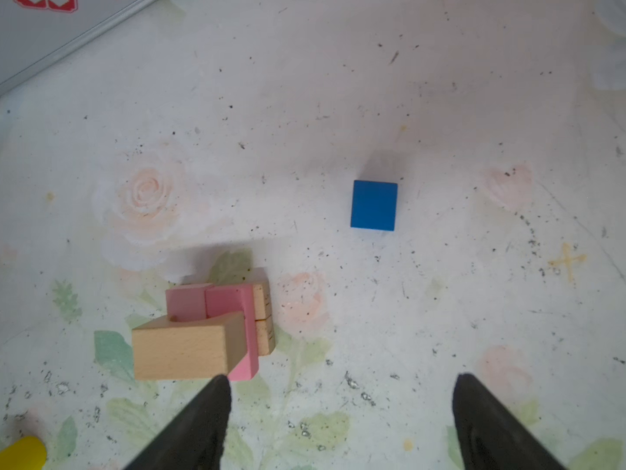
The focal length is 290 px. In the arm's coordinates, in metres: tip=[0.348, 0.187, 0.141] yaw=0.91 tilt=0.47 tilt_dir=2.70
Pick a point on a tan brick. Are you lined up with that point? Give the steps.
Tan brick: at (181, 350)
Going straight down, the gripper lands at: (358, 293)
Error right in the picture ≈ -0.101 m
Error up in the picture ≈ -0.019 m
Picture right, in the arm's axes = (cos(yaw), sin(yaw)) = (cos(0.91), sin(0.91)) = (0.614, 0.790)
Picture up, in the arm's axes = (-sin(yaw), cos(yaw)) = (-0.790, 0.614)
Move = error right × picture right + error up × picture up = -0.101 × (0.614, 0.790) + (-0.019) × (-0.790, 0.614) = (-0.047, -0.091) m
New position = tip + move = (0.348, 0.187) + (-0.047, -0.091) = (0.301, 0.096) m
Distance to move = √((-0.047)² + (-0.091)²) = 0.102 m
Lined up (within 0.02 m)? 0.102 ≥ 0.02, so no
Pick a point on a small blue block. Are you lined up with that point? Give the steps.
Small blue block: at (374, 205)
Going straight down, the gripper lands at: (358, 293)
Error right in the picture ≈ 0.012 m
Error up in the picture ≈ 0.061 m
Picture right, in the arm's axes = (cos(yaw), sin(yaw)) = (cos(0.91), sin(0.91)) = (0.614, 0.790)
Picture up, in the arm's axes = (-sin(yaw), cos(yaw)) = (-0.790, 0.614)
Move = error right × picture right + error up × picture up = 0.012 × (0.614, 0.790) + 0.061 × (-0.790, 0.614) = (-0.041, 0.047) m
New position = tip + move = (0.348, 0.187) + (-0.041, 0.047) = (0.307, 0.234) m
Distance to move = √((-0.041)² + 0.047²) = 0.062 m
Lined up (within 0.02 m)? 0.062 ≥ 0.02, so no
